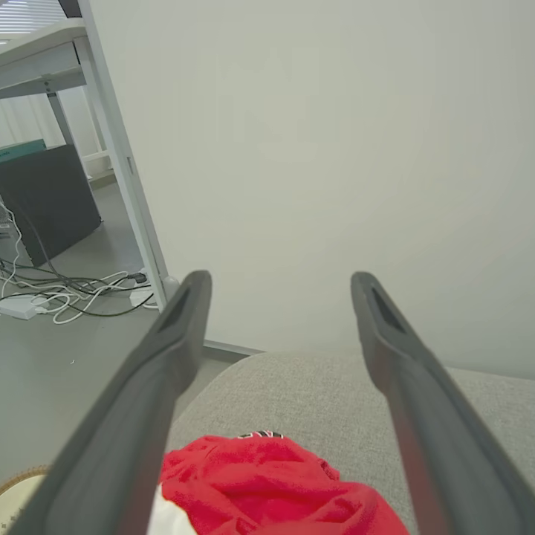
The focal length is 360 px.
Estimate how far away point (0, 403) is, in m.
0.83
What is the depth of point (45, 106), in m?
2.54
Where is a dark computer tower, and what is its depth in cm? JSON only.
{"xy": [39, 184], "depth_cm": 152.2}
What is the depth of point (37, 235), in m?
1.50
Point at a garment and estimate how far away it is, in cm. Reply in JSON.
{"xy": [250, 485], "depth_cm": 19.4}
